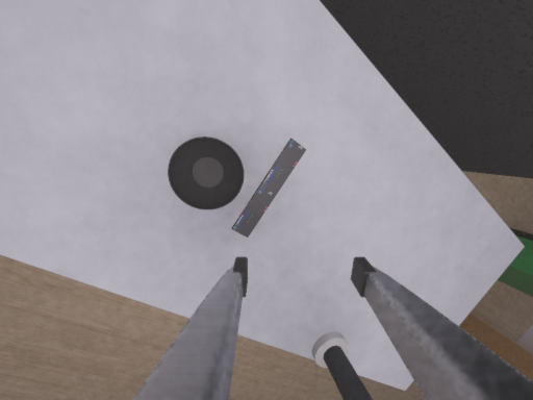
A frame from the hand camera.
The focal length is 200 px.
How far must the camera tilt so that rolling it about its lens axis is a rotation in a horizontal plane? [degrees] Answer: 21
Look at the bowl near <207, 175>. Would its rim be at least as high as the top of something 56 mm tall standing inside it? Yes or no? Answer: no
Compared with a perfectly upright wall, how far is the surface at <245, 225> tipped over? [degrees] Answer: 90
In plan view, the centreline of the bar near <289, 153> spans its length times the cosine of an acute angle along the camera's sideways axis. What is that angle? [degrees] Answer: 55
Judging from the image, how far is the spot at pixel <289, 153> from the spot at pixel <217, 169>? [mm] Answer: 126
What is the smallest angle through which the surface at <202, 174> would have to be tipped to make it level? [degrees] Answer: 0
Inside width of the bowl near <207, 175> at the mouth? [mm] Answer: 106
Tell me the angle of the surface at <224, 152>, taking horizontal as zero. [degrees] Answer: 44
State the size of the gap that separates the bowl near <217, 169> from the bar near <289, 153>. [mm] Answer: 38
